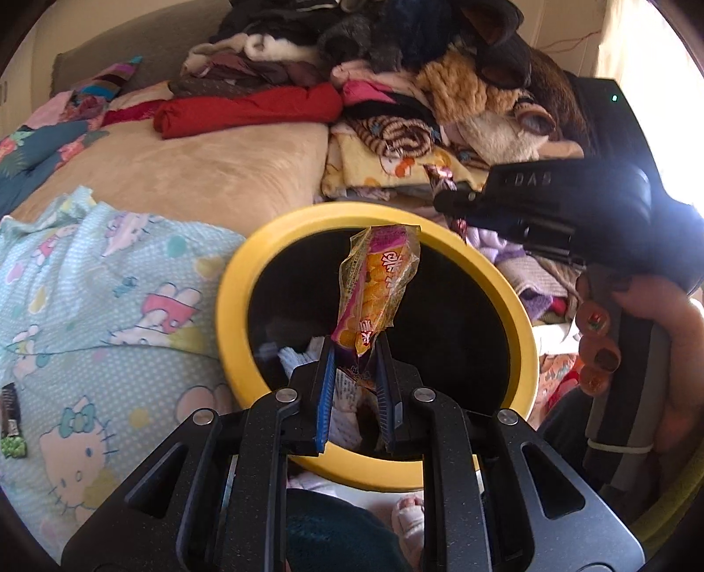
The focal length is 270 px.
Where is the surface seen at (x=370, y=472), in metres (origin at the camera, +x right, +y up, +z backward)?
(0.010, -0.098, -0.113)

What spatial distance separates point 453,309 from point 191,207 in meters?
0.348

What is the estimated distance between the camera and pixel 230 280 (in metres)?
0.179

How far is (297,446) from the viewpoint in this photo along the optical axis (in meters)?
0.064

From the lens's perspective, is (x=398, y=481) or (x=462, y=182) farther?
(x=462, y=182)

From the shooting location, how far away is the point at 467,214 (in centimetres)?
16.3

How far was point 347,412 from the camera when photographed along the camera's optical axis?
0.312 meters

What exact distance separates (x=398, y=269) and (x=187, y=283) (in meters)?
0.189

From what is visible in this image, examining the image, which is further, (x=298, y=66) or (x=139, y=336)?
(x=298, y=66)

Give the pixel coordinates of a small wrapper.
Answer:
(10, 423)

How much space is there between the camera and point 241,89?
0.570m

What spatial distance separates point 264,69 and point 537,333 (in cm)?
95.8

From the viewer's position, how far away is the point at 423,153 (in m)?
0.660

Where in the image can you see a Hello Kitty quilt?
[88,308]

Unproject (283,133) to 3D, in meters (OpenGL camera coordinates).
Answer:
(-0.158, 0.338, -0.546)

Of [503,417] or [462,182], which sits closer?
[503,417]

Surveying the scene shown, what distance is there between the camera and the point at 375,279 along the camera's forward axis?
11.1 centimetres

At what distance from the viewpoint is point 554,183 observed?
0.289 ft

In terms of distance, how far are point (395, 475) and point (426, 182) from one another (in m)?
0.734
